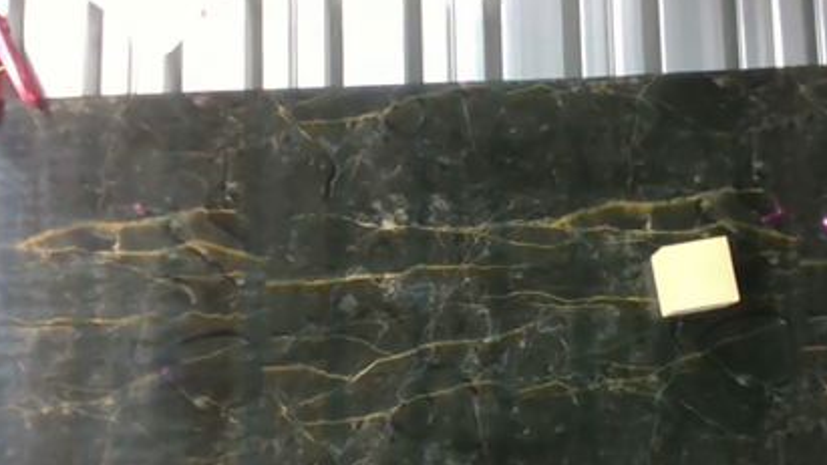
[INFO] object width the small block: 1.5 inches
